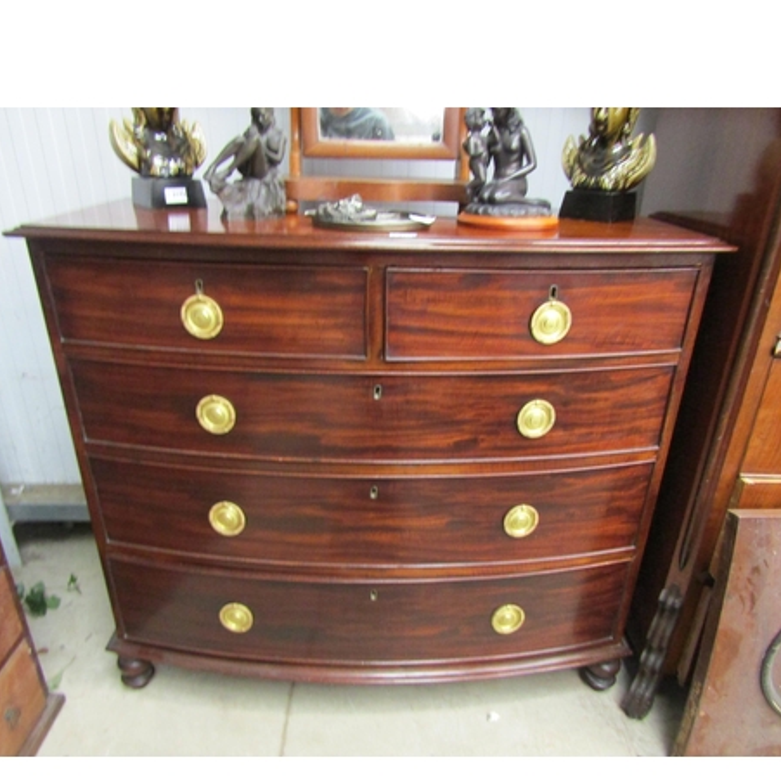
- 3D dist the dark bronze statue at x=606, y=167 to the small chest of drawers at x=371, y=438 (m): 0.64
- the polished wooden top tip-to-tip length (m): 1.11
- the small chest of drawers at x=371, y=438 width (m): 1.01
